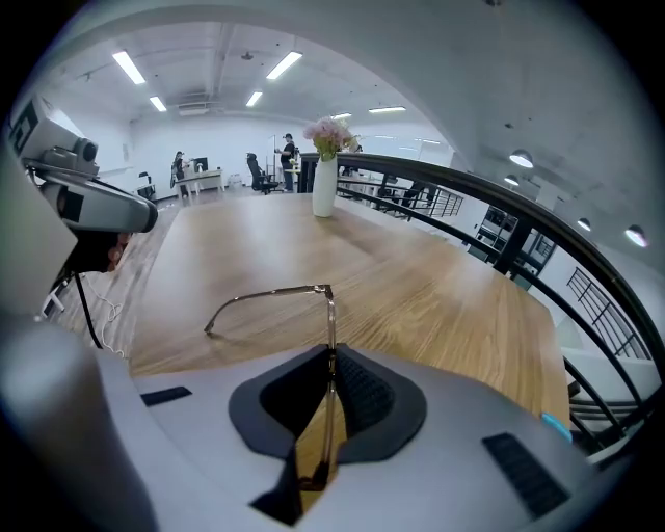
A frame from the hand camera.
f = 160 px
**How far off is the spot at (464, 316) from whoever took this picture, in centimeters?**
20.9 centimeters from the camera.

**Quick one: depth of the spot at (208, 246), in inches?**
Maybe 11.3 inches.

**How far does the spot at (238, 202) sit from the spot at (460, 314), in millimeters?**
Just about 813 millimeters.

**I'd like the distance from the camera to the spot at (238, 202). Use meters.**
Depth: 0.593 meters.

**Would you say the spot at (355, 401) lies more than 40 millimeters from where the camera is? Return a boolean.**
true

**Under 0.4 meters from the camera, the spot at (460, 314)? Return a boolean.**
true

